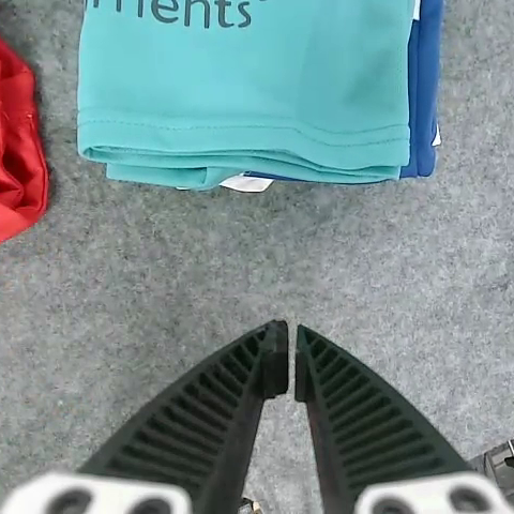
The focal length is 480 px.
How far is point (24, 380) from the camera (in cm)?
25.9
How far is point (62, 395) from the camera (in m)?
0.263
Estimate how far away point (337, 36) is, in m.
0.212
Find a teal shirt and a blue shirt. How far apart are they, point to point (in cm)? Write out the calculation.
Teal shirt: at (248, 87), depth ≈ 21.3 cm
Blue shirt: at (428, 87), depth ≈ 22.2 cm
Offset across the image ≈ 8.1 cm
Depth offset = 22.2 - 21.3 = 0.9 cm
Straight-line distance = √(offset across the image² + depth offset²) = √(8.1² + 0.9²) = 8.1 cm
